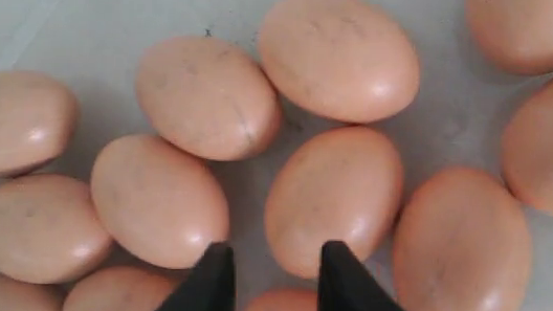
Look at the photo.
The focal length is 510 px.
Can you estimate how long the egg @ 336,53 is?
2.3 in
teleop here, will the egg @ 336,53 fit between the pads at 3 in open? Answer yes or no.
yes
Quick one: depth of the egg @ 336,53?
6.4 in
